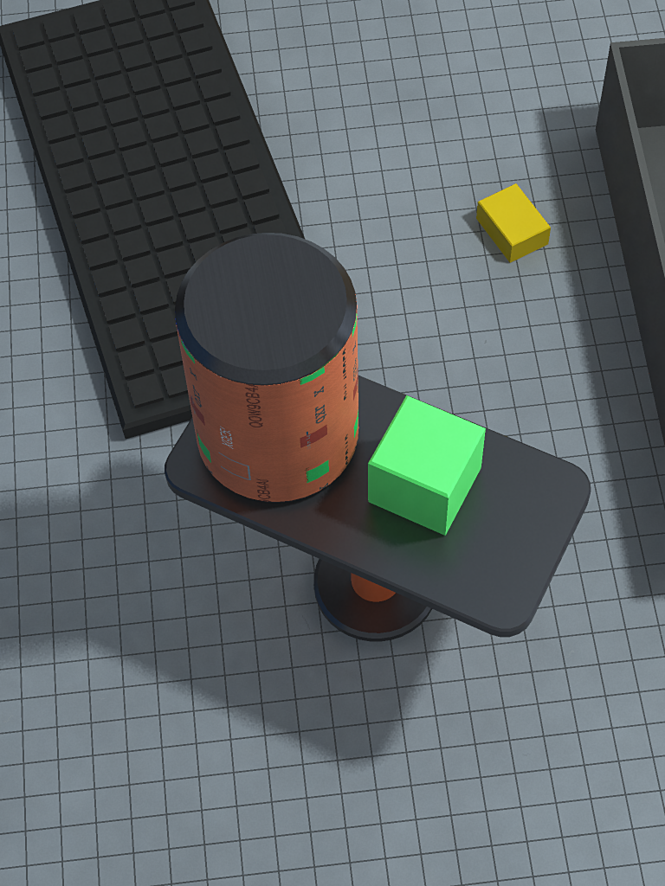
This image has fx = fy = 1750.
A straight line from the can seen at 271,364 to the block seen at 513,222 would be 33.1 centimeters long.
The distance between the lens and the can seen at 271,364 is 69.3 centimeters.
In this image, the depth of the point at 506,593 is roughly 76.3 centimeters.
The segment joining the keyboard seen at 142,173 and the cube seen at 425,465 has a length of 33.9 centimeters.
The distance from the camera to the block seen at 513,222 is 98.5 centimeters.
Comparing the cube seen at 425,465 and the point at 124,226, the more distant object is the point at 124,226.
